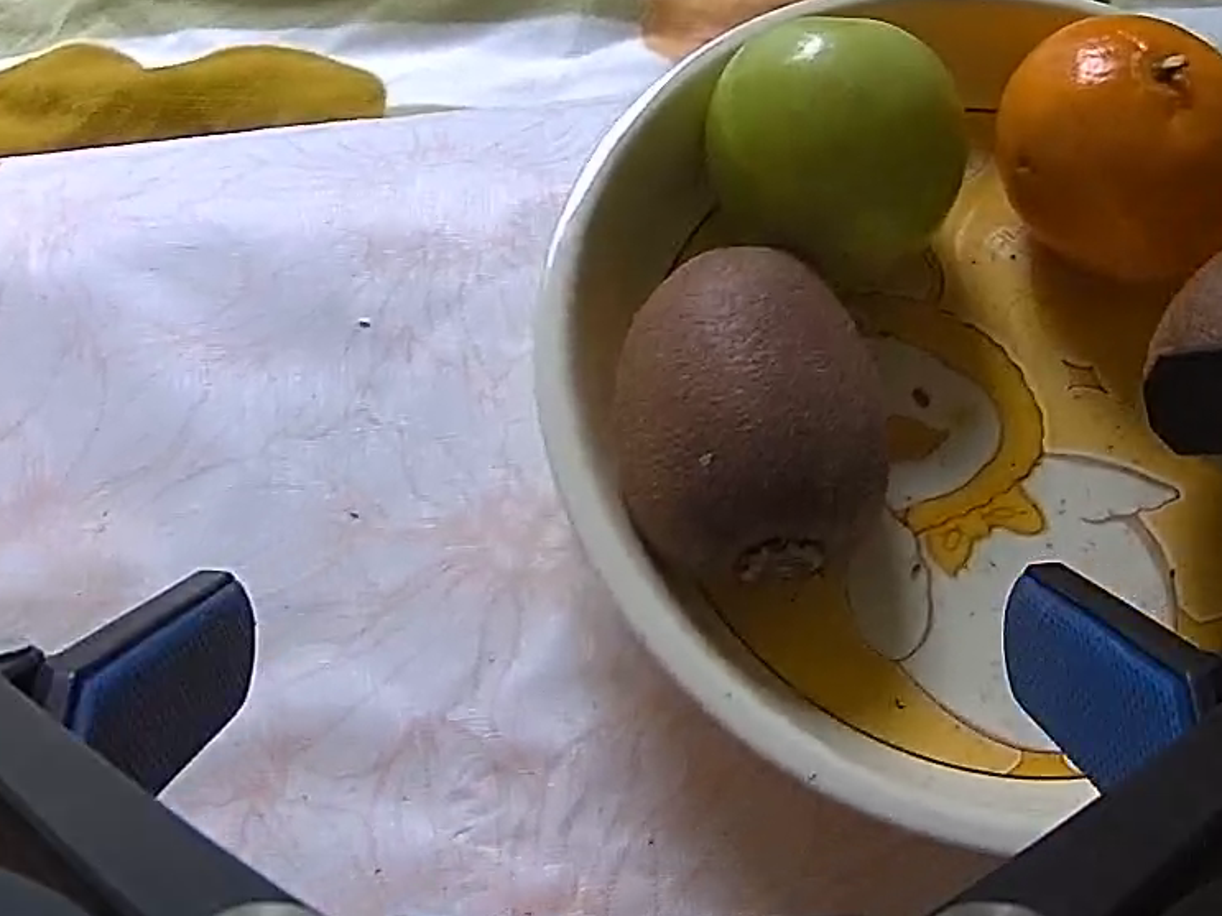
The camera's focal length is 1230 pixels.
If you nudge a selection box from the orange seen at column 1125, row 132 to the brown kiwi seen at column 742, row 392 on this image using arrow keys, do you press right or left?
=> Left.
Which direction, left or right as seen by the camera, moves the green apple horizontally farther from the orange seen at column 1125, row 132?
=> Left.
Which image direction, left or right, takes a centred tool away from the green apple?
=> Left.
